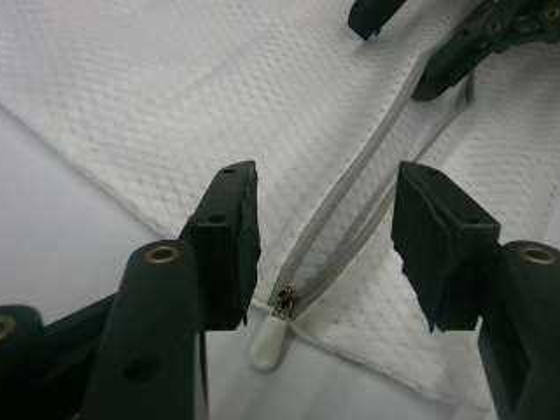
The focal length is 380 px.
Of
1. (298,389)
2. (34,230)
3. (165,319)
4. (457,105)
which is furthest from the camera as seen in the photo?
(457,105)

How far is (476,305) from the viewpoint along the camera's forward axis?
80mm

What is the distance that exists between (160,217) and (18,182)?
62 mm

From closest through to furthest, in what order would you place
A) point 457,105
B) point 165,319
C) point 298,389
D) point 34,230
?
point 165,319 → point 298,389 → point 34,230 → point 457,105

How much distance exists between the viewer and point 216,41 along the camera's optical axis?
21.9 centimetres

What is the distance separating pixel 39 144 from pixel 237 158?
88 millimetres

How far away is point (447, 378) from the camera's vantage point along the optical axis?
138 mm

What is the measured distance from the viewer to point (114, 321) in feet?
0.200

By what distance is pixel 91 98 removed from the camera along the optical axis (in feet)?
0.621

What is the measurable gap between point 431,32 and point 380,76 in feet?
0.166

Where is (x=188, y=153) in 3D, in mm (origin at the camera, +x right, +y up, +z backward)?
(-42, 26, -179)

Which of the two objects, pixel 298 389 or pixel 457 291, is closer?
pixel 457 291

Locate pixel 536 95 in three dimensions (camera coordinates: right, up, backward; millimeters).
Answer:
(158, 71, -223)

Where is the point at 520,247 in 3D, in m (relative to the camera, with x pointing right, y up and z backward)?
(0.048, -0.008, -0.073)

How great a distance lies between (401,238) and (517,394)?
48mm

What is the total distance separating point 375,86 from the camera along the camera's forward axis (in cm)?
20.9

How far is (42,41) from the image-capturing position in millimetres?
206

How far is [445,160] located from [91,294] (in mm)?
171

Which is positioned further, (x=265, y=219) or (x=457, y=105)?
(x=457, y=105)

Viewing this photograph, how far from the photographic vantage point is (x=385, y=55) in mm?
223

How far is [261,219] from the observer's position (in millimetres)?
165

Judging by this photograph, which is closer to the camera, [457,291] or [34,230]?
[457,291]

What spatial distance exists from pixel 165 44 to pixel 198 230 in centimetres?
17.1
